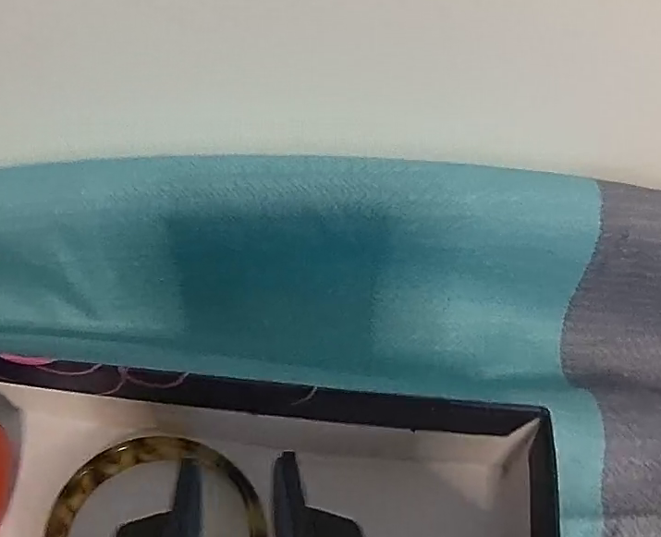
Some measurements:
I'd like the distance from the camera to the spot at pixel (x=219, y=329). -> Around 21 cm
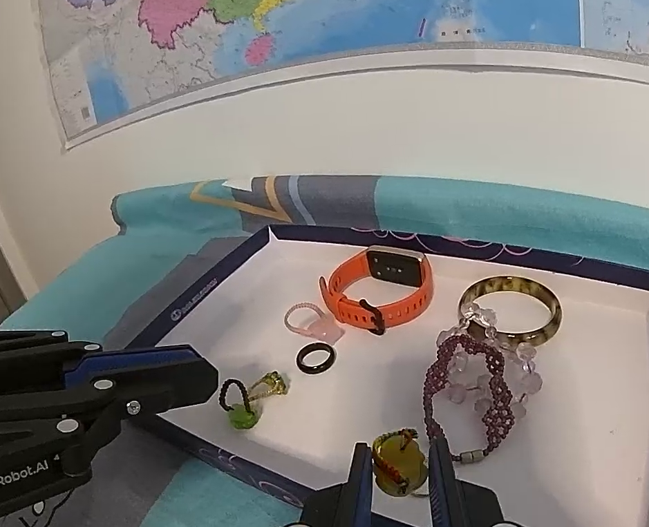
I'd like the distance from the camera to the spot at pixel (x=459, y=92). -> Around 30 cm
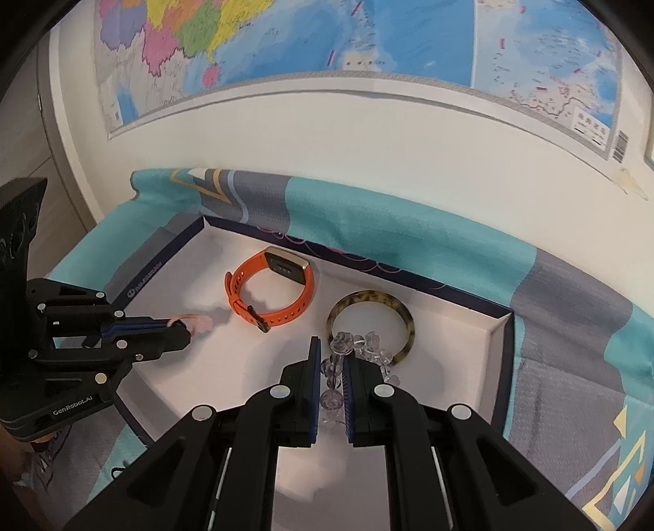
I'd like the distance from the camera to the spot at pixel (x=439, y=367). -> Around 15 cm
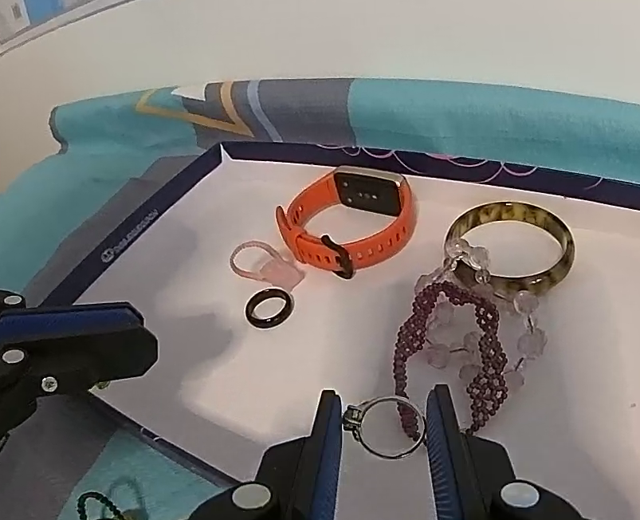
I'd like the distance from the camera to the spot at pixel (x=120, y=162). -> Around 43 cm
